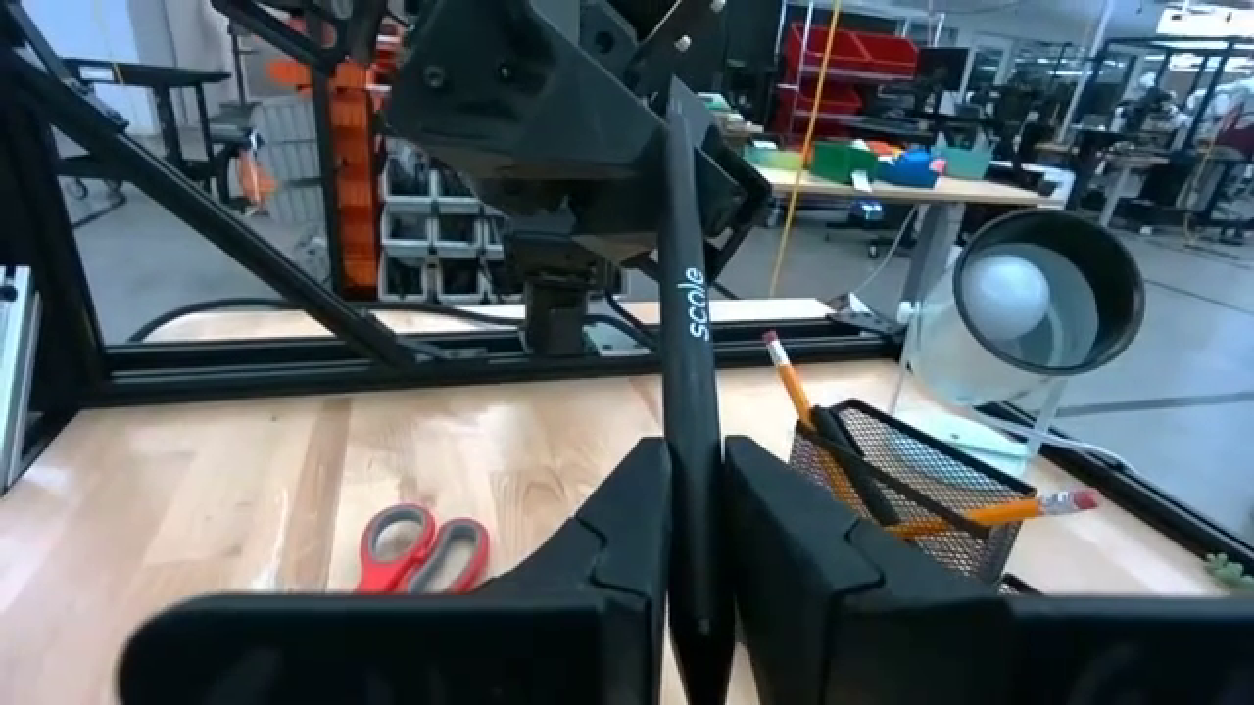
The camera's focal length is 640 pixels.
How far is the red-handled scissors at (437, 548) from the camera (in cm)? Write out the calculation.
Physical size ≈ 6.8 cm
Edges: (359, 548), (488, 548)
Size in the image = 488 − 359 = 129 px
Distance = focal length × physical size ÷ size in the image = 640 × 6.8 ÷ 129 = 33.7 cm
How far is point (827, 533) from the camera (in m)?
0.070
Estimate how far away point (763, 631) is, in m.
0.080
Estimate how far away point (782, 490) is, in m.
0.083
